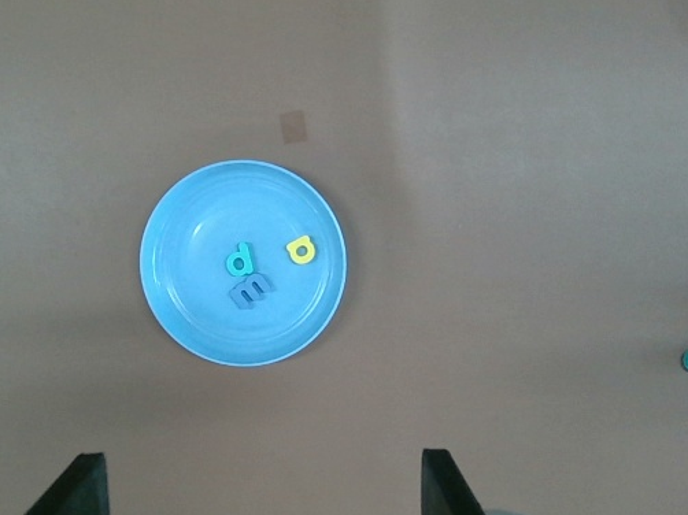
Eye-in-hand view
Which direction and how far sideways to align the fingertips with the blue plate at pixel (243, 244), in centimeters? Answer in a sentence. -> The left/right displacement of the blue plate at pixel (243, 244) relative to the tool tip is 5 centimeters left.
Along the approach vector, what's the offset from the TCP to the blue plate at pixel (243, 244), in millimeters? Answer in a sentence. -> In the pointing direction, the distance still to close between the jaws and the blue plate at pixel (243, 244) is 362 millimeters.
